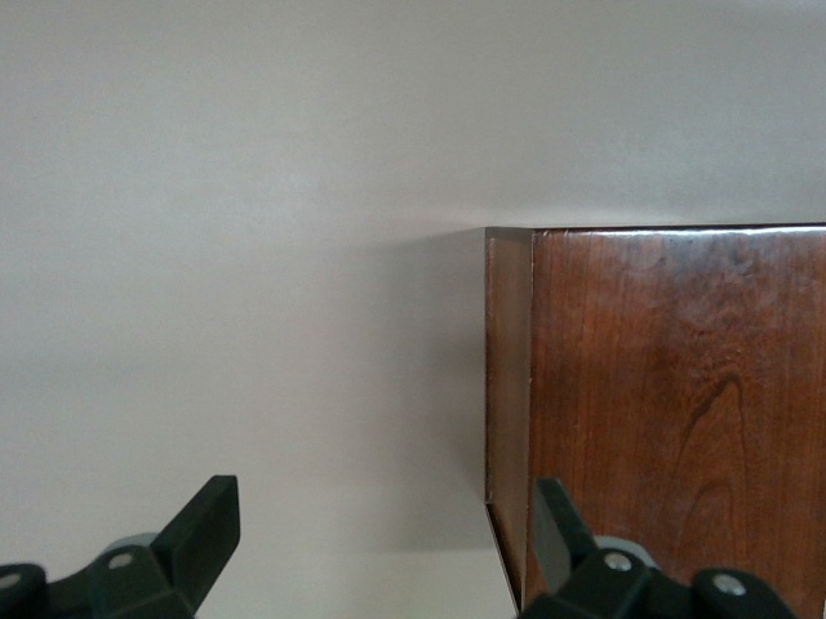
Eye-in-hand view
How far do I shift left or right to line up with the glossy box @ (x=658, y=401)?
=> Right: 19.8 centimetres
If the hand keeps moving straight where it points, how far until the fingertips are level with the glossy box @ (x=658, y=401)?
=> About 22.2 centimetres
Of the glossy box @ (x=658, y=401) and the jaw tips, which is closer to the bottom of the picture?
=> The jaw tips
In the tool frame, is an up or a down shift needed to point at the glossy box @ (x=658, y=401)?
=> Down
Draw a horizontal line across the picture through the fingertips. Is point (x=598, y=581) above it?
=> No
